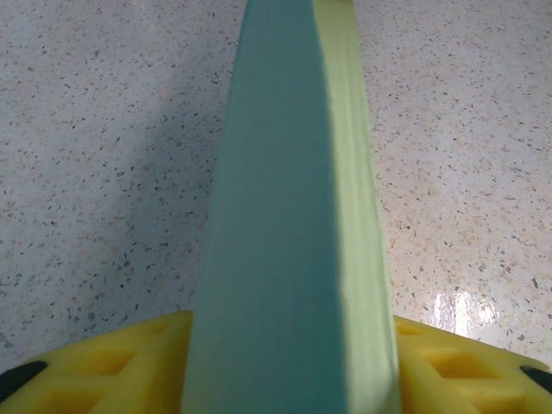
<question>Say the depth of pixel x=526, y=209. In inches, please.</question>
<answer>8.1</answer>
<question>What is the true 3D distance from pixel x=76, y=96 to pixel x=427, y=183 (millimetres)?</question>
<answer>245</answer>
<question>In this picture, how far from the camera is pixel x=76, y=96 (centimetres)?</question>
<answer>23.3</answer>
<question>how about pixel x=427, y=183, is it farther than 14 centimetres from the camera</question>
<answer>yes</answer>
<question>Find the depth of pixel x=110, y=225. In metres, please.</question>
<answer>0.185</answer>
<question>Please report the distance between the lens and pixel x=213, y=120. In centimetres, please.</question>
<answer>22.9</answer>
